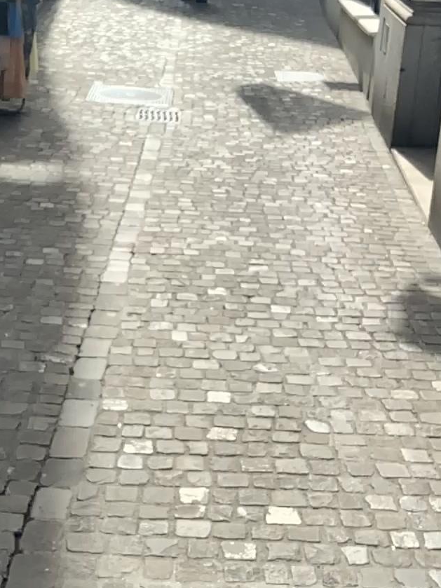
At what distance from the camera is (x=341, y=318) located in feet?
16.2

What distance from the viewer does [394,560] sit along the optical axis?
3083mm

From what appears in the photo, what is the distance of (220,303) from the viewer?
4.95 metres

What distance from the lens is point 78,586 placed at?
288 cm

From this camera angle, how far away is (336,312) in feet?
16.4

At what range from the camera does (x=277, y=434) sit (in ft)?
12.5

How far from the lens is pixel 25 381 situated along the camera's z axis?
13.3 feet

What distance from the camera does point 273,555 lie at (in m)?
3.07
